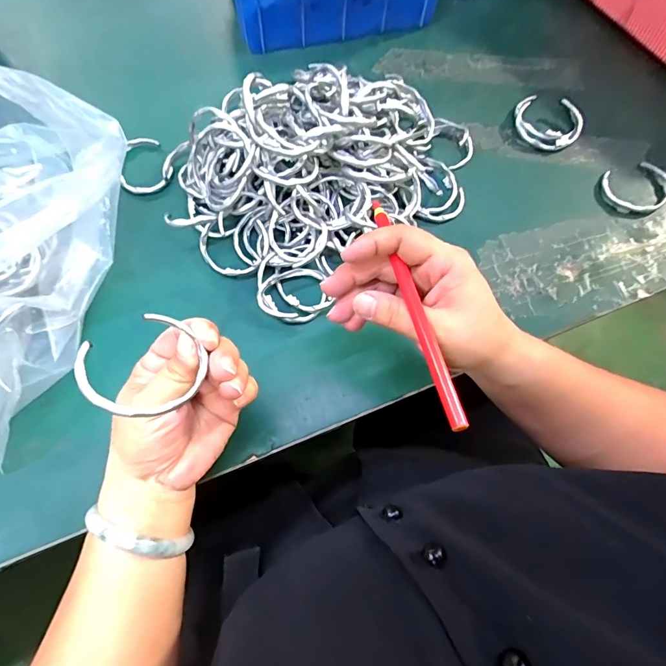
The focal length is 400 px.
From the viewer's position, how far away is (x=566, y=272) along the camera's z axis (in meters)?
0.376

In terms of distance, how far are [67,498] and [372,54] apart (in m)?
0.537

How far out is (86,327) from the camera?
0.334 metres

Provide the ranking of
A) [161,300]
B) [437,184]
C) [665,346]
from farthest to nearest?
[665,346]
[437,184]
[161,300]

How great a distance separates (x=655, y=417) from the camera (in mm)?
278

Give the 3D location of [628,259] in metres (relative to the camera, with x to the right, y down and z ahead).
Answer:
(0.275, -0.068, 0.386)

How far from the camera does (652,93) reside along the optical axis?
46.5cm

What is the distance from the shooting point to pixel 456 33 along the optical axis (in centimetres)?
49.5

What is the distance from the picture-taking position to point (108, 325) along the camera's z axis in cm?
33.9

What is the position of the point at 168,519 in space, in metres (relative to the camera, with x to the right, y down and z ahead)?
(-0.103, 0.117, 0.243)

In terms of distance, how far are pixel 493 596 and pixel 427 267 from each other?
0.171 meters

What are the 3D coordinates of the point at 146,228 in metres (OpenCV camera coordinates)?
(-0.176, -0.098, 0.374)

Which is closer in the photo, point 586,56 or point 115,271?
point 115,271

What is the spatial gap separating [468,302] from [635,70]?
43.9 cm

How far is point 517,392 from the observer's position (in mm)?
275

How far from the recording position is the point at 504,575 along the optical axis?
0.570 feet

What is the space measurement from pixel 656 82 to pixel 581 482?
478 millimetres

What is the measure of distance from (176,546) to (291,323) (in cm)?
18.7

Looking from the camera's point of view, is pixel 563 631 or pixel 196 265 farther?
pixel 196 265

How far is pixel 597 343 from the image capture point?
1.159m

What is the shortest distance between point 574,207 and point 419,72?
8.86 inches

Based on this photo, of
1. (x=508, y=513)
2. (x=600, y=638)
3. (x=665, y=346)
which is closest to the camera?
(x=600, y=638)
